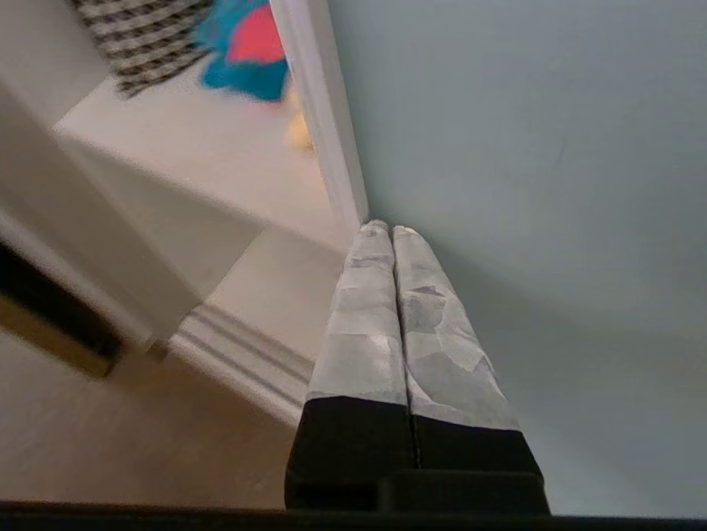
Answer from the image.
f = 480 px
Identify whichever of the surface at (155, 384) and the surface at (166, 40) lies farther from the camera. the surface at (155, 384)
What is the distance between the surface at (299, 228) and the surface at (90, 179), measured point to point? roughly 397 mm
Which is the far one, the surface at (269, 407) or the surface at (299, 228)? the surface at (269, 407)
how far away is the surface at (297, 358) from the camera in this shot roughly 882 mm
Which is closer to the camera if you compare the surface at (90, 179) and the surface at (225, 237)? the surface at (90, 179)
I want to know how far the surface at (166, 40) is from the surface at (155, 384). roughly 692 mm
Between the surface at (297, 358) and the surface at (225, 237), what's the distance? roughly 280 mm
